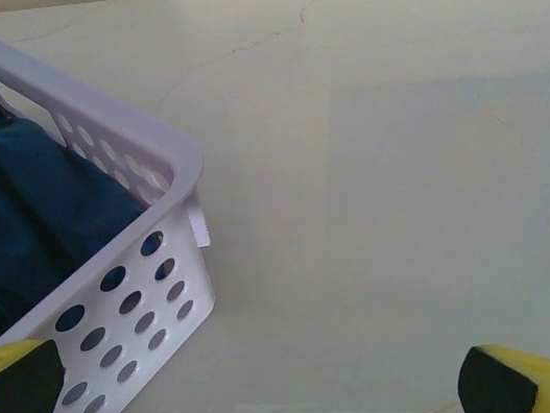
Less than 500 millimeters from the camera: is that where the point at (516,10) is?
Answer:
Yes
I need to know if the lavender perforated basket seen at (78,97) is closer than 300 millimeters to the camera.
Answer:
Yes
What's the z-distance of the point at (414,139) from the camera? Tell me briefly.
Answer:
234 millimeters.
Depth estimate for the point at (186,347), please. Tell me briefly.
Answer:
Close to 166 millimeters.
